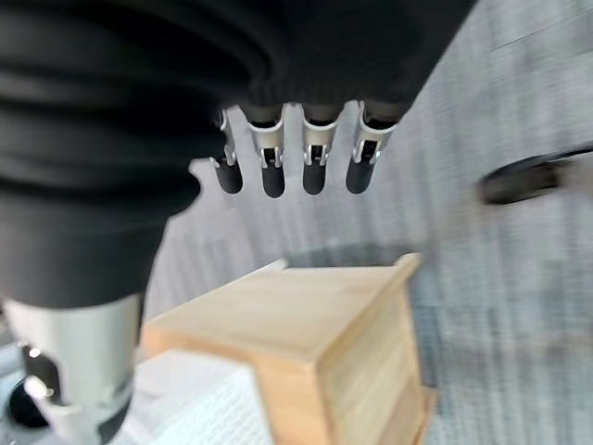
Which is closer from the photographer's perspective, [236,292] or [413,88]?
[413,88]

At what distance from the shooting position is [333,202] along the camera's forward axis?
650mm

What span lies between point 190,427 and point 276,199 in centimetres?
53.6

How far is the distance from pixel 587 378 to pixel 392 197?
1.420 feet

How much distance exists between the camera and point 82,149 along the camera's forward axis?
4.7 cm

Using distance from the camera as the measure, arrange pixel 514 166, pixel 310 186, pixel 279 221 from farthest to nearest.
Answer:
pixel 279 221
pixel 514 166
pixel 310 186

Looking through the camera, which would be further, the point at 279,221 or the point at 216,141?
the point at 279,221

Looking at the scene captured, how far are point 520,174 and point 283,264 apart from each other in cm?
51.6

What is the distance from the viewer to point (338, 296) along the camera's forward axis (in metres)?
0.502

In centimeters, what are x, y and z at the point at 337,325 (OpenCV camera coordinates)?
(7.5, 12.1, 39.7)

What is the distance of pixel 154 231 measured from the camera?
6.6cm

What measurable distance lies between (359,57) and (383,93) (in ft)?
0.065

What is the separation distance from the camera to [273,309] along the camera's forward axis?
0.508 metres

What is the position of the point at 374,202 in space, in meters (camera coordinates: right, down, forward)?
(0.188, -0.070, 0.597)

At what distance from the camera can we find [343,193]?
2.073 ft

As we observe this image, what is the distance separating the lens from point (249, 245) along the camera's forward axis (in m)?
0.838

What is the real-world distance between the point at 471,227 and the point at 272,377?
0.422 metres

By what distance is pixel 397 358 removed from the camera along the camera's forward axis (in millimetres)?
473

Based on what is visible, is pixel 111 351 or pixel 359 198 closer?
pixel 111 351

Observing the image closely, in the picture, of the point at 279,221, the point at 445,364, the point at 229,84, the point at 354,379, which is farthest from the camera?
the point at 279,221

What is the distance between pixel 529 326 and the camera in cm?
50.0

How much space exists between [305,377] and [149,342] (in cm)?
36.3

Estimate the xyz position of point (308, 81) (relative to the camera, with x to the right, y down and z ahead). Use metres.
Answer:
(0.006, -0.038, 0.072)
